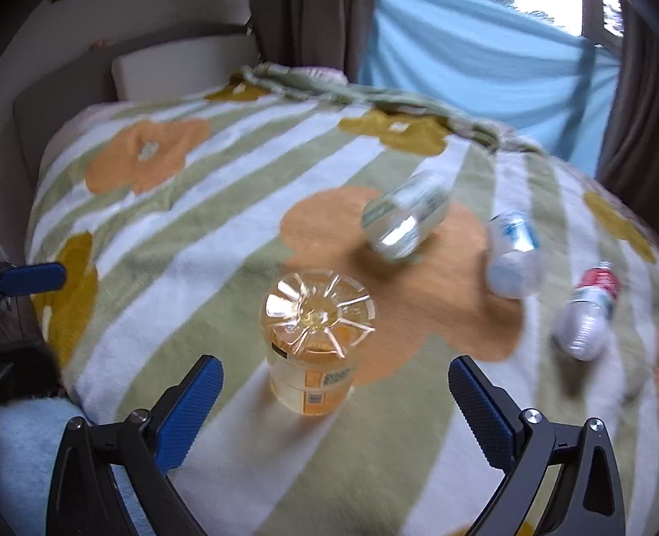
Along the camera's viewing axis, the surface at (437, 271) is 9.3 inches out.
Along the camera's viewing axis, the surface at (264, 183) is 13.6 inches out.
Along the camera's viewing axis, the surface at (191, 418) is 2.9 inches out.
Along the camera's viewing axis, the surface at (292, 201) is 12.4 inches out.
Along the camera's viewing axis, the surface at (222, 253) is 9.9 inches out.
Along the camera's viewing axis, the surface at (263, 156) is 15.9 inches out.
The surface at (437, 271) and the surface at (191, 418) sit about 8.9 inches from each other.
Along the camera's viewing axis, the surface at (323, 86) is 25.5 inches out.
